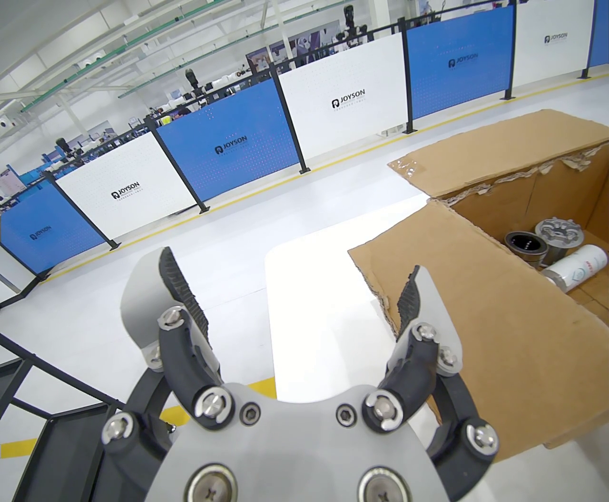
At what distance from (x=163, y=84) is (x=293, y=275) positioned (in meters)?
7.972

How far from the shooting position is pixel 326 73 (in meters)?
2.271

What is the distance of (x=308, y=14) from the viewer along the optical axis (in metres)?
5.280

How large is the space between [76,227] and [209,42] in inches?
235.78

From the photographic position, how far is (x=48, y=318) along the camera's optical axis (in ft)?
6.733

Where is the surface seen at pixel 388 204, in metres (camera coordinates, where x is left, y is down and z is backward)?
(-0.727, -0.400, -1.760)

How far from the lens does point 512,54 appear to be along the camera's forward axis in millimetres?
2302

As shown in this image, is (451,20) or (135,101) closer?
(451,20)

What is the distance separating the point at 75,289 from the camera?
2.322 m

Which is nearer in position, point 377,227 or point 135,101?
point 377,227

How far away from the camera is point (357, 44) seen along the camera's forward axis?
7.795 ft

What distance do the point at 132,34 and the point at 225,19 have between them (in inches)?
98.74

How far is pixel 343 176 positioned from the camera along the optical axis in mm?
2367

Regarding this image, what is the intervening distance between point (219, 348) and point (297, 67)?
2.914 meters

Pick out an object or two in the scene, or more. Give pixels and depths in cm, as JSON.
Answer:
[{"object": "box", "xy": [476, 247], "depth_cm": 20.6}]

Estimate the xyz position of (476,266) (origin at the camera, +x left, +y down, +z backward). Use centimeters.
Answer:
(-16.2, 1.0, -19.8)

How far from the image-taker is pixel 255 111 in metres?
2.384

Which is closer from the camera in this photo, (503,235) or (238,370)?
(503,235)
